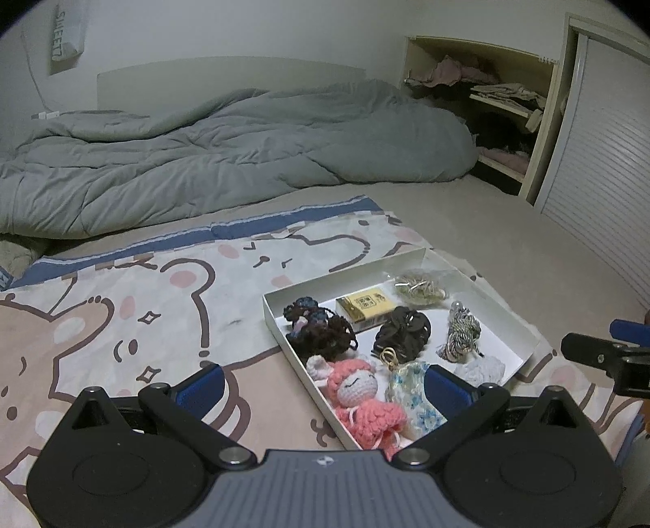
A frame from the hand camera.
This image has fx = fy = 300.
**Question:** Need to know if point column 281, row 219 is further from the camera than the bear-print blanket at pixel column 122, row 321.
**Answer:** yes

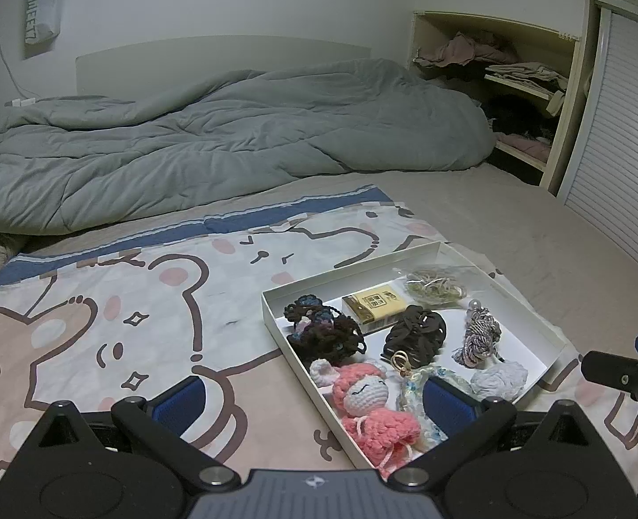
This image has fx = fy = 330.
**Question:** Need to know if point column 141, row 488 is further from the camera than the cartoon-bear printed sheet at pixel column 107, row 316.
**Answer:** no

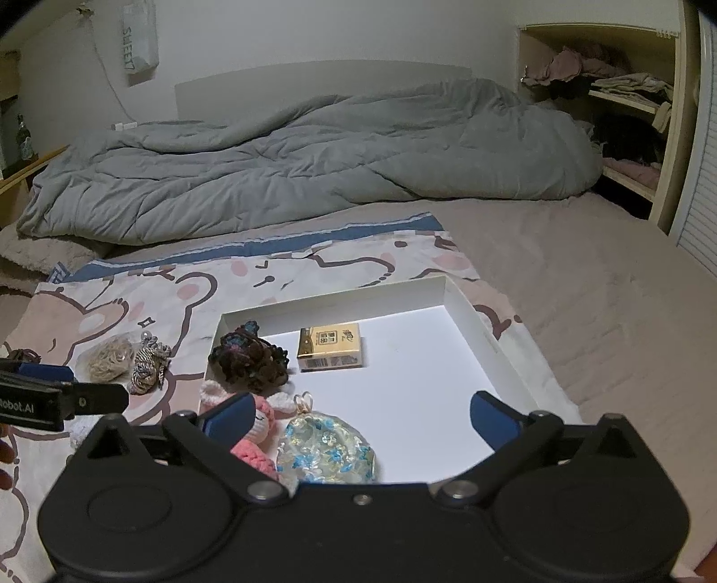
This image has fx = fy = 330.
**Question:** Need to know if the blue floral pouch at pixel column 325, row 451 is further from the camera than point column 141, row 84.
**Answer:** no

